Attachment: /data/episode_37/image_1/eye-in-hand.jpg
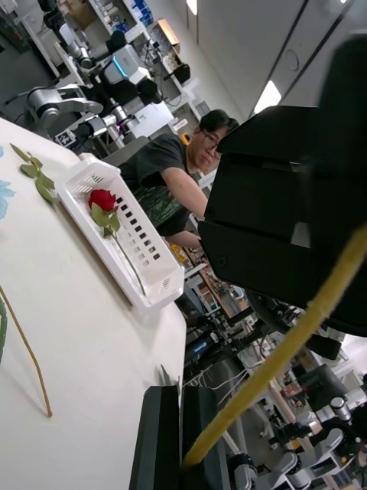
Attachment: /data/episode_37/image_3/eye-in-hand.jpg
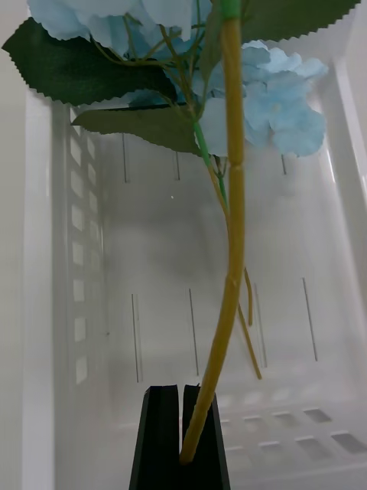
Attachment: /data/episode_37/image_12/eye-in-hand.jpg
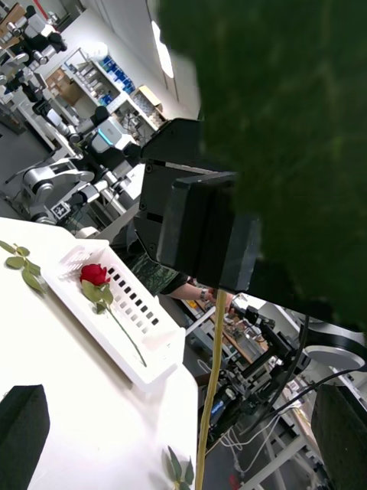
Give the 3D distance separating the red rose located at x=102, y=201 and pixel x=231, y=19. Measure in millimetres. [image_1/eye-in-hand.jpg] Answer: 4558 mm
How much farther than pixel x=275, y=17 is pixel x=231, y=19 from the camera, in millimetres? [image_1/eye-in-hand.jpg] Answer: 850 mm
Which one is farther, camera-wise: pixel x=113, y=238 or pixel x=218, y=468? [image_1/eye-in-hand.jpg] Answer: pixel x=113, y=238
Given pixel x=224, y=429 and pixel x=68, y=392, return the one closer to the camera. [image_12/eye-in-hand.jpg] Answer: pixel x=68, y=392
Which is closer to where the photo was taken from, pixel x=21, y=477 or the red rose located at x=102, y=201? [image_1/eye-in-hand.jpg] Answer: pixel x=21, y=477
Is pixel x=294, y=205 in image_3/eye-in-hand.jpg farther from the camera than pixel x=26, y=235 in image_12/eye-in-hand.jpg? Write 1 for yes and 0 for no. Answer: 0
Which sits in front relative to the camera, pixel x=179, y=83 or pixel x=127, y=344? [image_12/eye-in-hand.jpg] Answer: pixel x=127, y=344
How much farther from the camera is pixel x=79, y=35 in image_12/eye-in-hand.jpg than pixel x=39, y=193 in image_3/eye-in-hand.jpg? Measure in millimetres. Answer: 5654 mm
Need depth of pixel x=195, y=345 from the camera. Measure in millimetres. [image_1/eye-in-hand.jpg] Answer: 1227 mm
